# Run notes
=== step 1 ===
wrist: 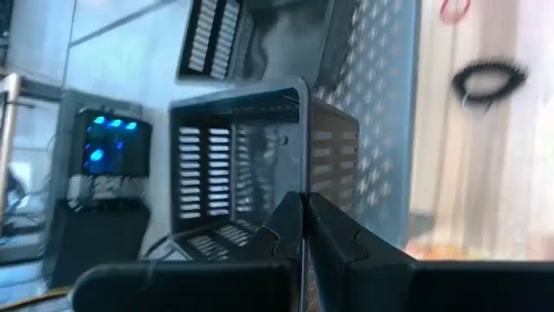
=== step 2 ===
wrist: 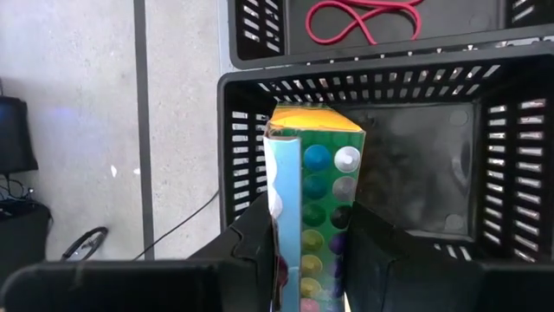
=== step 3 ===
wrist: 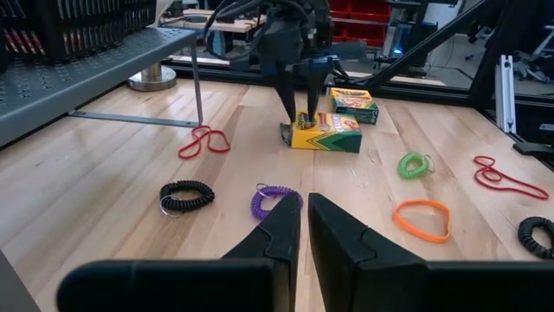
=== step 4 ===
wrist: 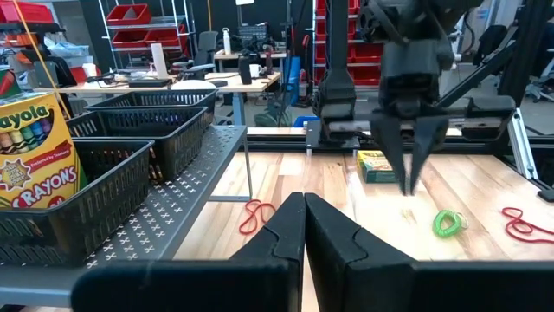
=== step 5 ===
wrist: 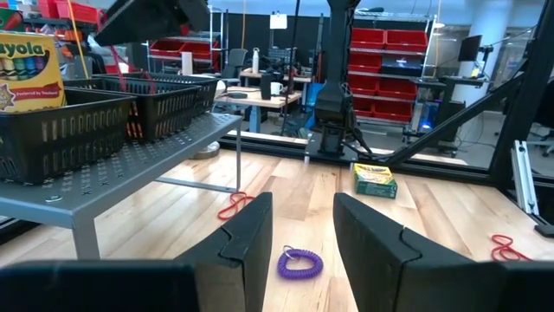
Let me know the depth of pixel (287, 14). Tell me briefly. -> Depth: 3682 millimeters.
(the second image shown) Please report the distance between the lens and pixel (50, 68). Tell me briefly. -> I'd say 1625 millimeters.
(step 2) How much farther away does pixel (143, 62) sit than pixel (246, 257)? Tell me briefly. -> Something like 1330 millimeters.
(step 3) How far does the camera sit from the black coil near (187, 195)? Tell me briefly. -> 296 millimeters, roughly.
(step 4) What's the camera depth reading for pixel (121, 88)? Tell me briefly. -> About 1852 millimeters from the camera.
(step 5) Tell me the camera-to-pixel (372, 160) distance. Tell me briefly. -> That's 650 millimeters.
